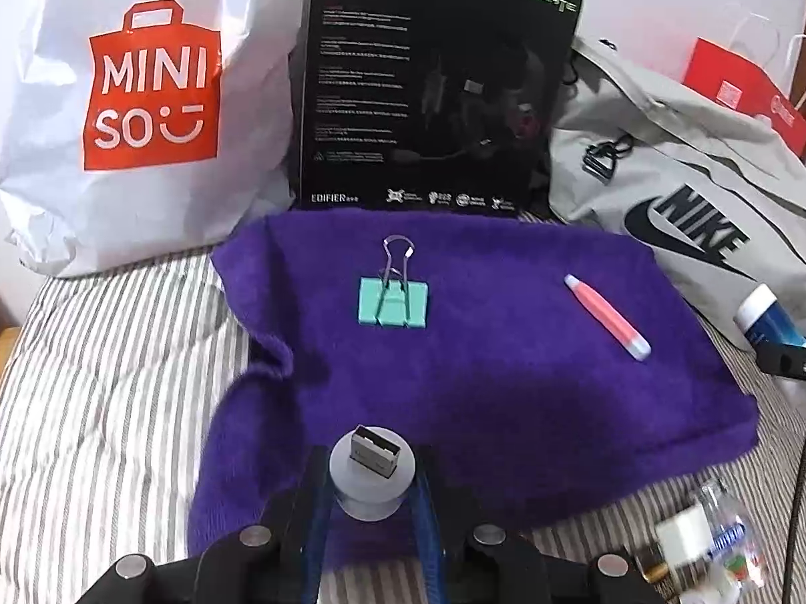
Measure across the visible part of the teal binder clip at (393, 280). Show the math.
Physical size ≈ 4.0 cm
Opposite edges: (361, 278), (426, 283)
Apparent size = √((426 - 361)² + (283 - 278)²) = 65 px
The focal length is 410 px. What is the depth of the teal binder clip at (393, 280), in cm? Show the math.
Depth = focal length · physical size / apparent size = 410 · 4.0 / 65 = 25.2 cm
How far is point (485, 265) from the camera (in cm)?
30.0
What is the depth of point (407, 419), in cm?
21.3
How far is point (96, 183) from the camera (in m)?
0.199
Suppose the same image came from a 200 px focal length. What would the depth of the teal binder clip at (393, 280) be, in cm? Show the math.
Depth = focal length · physical size / apparent size = 200 · 4.0 / 65 = 12.3 cm
